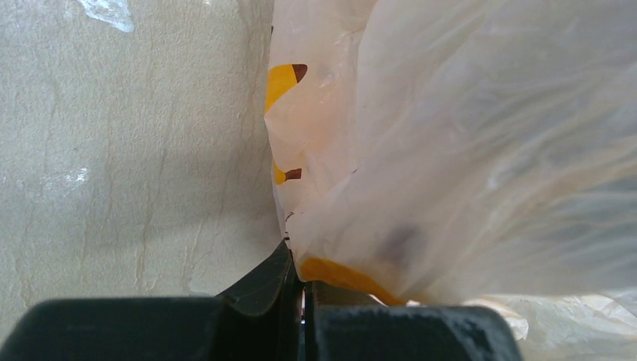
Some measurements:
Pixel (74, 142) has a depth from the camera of 12.8 cm.
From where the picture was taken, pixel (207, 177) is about 15.5 cm away.
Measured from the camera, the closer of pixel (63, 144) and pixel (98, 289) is pixel (63, 144).
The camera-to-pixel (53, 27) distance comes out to 11.2 cm.
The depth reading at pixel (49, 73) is 11.7 cm.
